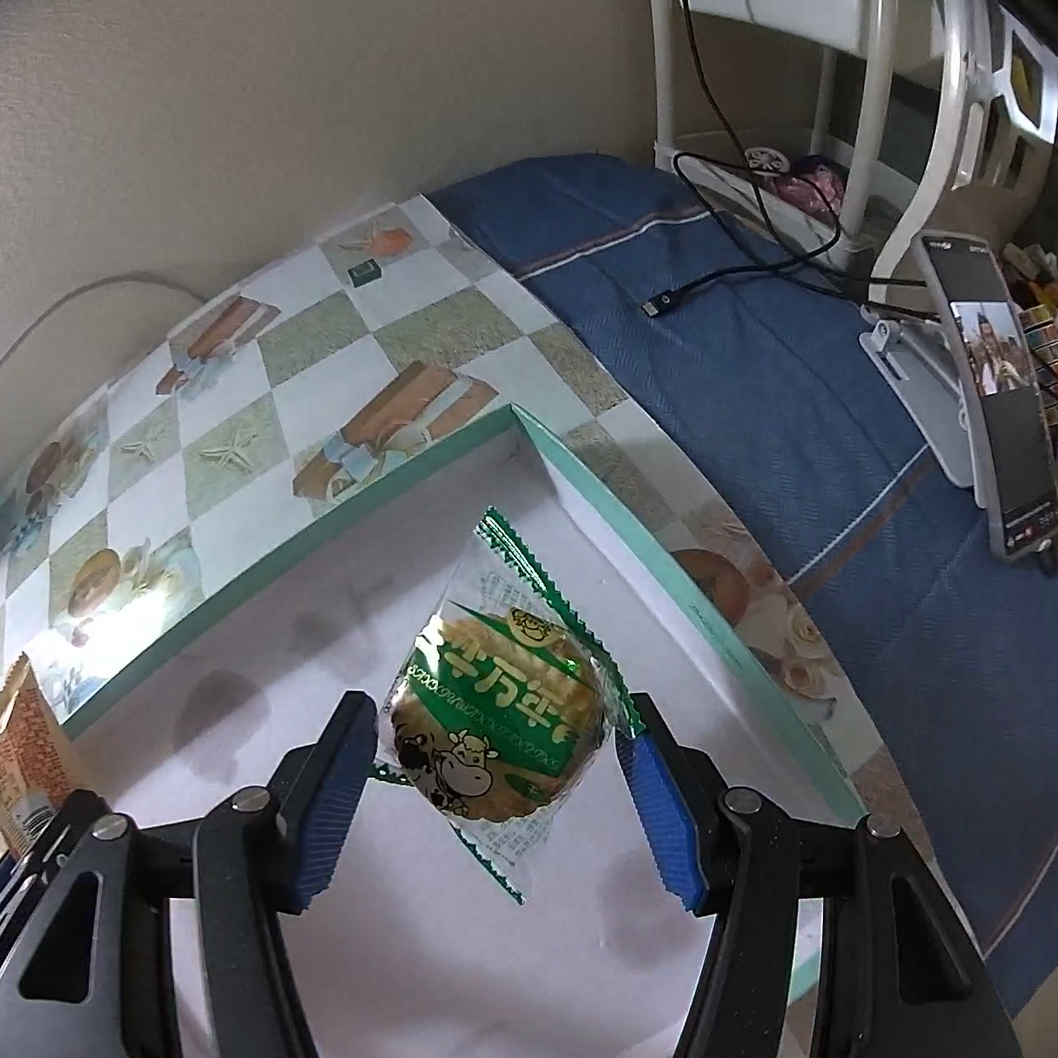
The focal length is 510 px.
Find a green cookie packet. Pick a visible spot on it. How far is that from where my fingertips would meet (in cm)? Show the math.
Where the fingertips would meet: pixel (494, 707), depth ~ 12.9 cm
Green cookie packet: pixel (502, 702), depth ~ 10.7 cm
Ahead = object depth - fingertip depth = 10.7 - 12.9 = -2.2 cm
Right of the fingertips ~ 0.2 cm
Down from the fingertips ~ -0.7 cm
Distance = sqrt(ahead**2 + right**2 + down**2) = sqrt((-2.2)**2 + 0.2**2 + (-0.7)**2) = 2.3 cm
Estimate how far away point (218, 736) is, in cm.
18.3
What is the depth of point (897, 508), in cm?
17.6
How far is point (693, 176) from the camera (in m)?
0.31
